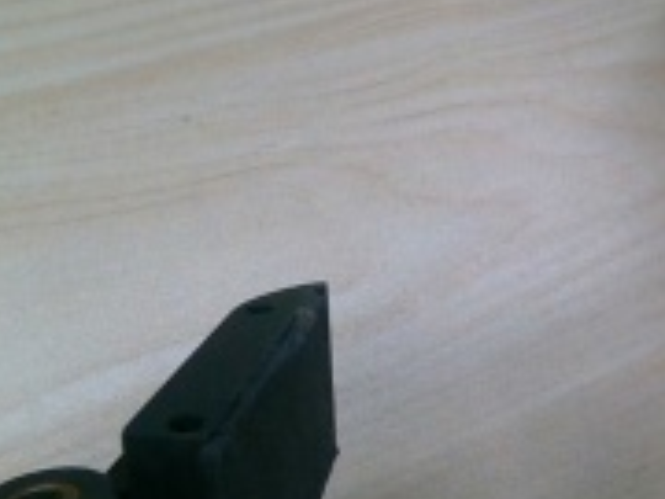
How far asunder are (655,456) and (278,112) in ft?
0.300

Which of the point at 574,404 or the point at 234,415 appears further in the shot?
the point at 574,404

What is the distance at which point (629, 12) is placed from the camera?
0.165 metres

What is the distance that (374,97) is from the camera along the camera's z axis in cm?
15.7

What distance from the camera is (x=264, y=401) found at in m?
0.076

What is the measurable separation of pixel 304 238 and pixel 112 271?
31mm

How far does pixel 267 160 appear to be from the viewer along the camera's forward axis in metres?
0.151

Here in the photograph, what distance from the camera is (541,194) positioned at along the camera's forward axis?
14.2cm

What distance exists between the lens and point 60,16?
0.173 m

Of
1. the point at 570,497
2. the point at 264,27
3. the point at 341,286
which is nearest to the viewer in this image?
the point at 570,497

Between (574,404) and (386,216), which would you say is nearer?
(574,404)

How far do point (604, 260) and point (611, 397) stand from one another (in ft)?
0.084

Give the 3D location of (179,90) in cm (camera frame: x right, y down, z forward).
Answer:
(-2.7, -2.9, 16.1)

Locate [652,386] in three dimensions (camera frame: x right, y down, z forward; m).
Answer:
(0.051, 0.022, 0.121)

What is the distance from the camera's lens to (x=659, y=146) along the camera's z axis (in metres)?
0.146

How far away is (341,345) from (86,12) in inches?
3.49

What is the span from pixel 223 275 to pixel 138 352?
0.018m

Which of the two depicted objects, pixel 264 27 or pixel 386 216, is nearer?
pixel 386 216

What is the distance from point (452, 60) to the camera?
0.161 metres

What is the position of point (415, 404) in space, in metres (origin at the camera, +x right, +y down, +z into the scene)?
(0.013, 0.024, 0.124)

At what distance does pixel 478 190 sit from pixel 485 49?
0.114 feet

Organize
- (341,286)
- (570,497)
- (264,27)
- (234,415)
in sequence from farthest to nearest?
(264,27), (341,286), (570,497), (234,415)

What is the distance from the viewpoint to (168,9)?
173 millimetres
